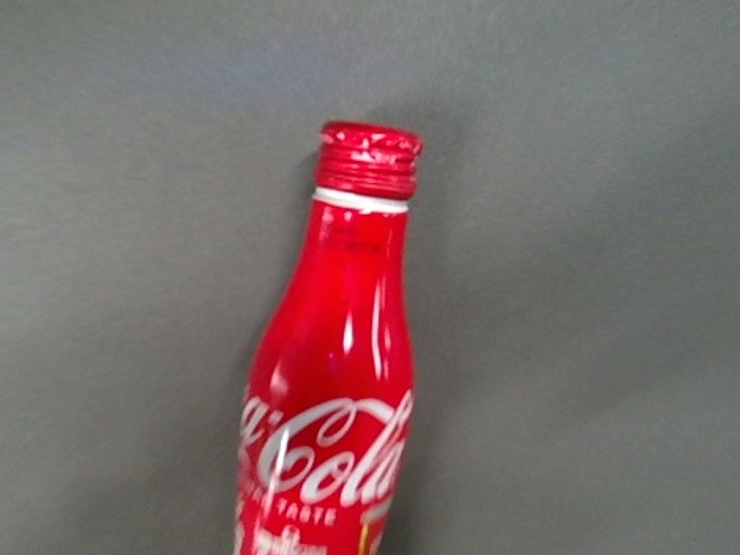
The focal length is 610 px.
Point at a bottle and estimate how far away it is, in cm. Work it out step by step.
Location: (324, 456)
Edges: (246, 399), (408, 433)
Span in the image = sqrt((408 - 246)**2 + (433 - 399)**2) = 166 px
Physical span ~ 4.7 cm
Distance = focal length * physical span / span in the image = 610 * 4.7 / 166 = 17.3 cm
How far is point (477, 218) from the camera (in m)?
0.185
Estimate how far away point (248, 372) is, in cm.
20.1
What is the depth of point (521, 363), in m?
0.202
